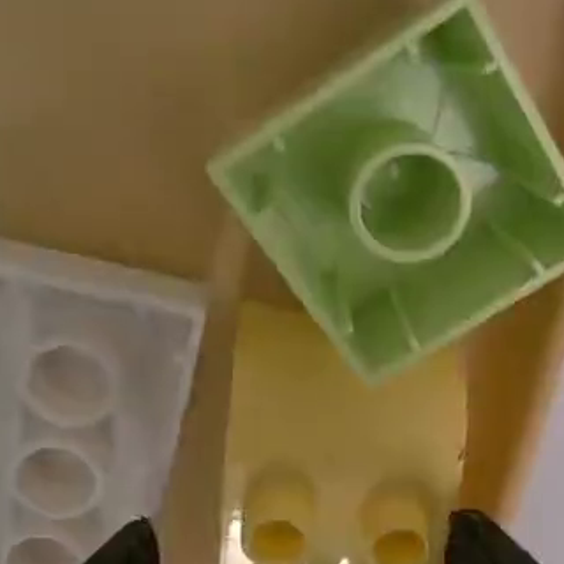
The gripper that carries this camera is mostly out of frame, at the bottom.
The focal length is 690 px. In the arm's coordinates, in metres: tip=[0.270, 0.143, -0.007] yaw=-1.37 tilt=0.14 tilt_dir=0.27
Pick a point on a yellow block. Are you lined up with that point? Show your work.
Yellow block: pixel (344, 400)
Where the gripper would land: (307, 552)
Error right in the picture ~ 0.005 m
Error up in the picture ~ 0.023 m
Picture right, in the arm's axes = (cos(yaw), sin(yaw)) = (cos(-1.37), sin(-1.37)) = (0.199, -0.980)
Picture up, in the arm's axes = (-sin(yaw), cos(yaw)) = (0.980, 0.199)
Move = error right * picture right + error up * picture up = 0.005 * (0.199, -0.980) + 0.023 * (0.980, 0.199) = (0.024, 0.000) m
Target = tip + move = (0.270, 0.143) + (0.024, 0.000) = (0.294, 0.143) m
Length of the move = sqrt(0.024**2 + 0.000**2) = 0.024 m
Lined up (within 0.02 m)? 0.024 >= 0.02, so no
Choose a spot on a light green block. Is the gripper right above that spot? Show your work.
Light green block: pixel (501, 155)
Where the gripper would land: (307, 552)
Error right in the picture ~ 0.022 m
Error up in the picture ~ 0.054 m
Picture right, in the arm's axes = (cos(yaw), sin(yaw)) = (cos(-1.37), sin(-1.37)) = (0.199, -0.980)
Picture up, in the arm's axes = (-sin(yaw), cos(yaw)) = (0.980, 0.199)
Move = error right * picture right + error up * picture up = 0.022 * (0.199, -0.980) + 0.054 * (0.980, 0.199) = (0.057, -0.011) m
Target = tip + move = (0.270, 0.143) + (0.057, -0.011) = (0.327, 0.132) m
Length of the move = sqrt(0.057**2 + (-0.011)**2) = 0.058 m
Lined up (within 0.02 m)? 0.058 >= 0.02, so no
